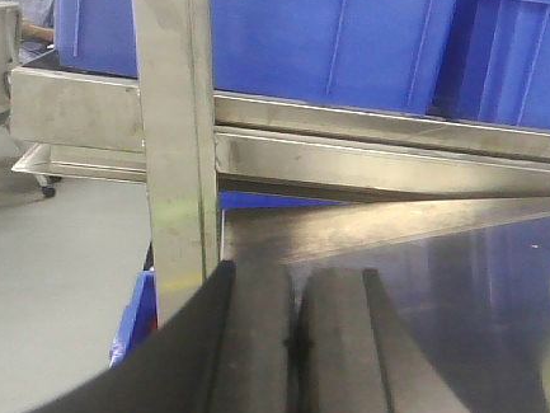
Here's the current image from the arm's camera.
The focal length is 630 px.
What is the depth value of the grey floor at (20,301)? Answer in a sentence.
The photo places the grey floor at (20,301) at a depth of 76.8 inches.

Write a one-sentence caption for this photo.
Blue plastic containers rest on a metal frame above a shiny metal surface, with a blurry gripper in the foreground.

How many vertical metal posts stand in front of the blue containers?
One post

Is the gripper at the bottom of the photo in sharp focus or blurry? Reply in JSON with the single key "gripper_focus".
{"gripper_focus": "blurry"}

Please determine how far apart the grey floor at (20,301) and the surface at (288,371) are. Answer in a sentence.
Taking depth into account, the grey floor at (20,301) and the surface at (288,371) are 80.1 inches apart.

